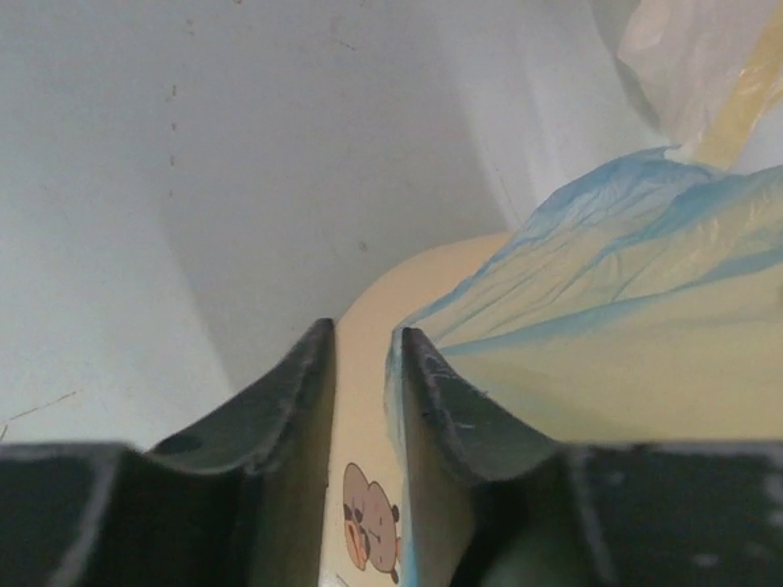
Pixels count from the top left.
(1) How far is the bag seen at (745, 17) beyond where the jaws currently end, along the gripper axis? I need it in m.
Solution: approximately 0.255 meters
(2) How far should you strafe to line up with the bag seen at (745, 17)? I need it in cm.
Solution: right by 23.0 centimeters
